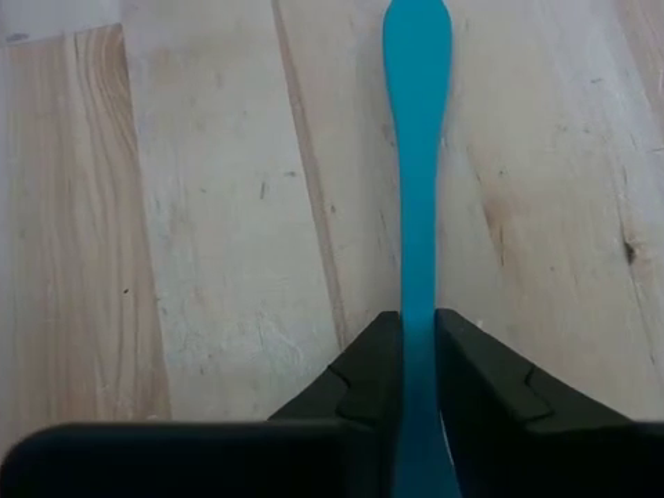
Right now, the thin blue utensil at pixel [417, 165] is 4.2cm from the gripper tips.
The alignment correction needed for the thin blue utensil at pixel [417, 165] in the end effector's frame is 0.1cm left and 3.7cm up.
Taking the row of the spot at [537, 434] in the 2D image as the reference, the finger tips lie above it.
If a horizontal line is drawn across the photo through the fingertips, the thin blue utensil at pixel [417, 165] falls above it.
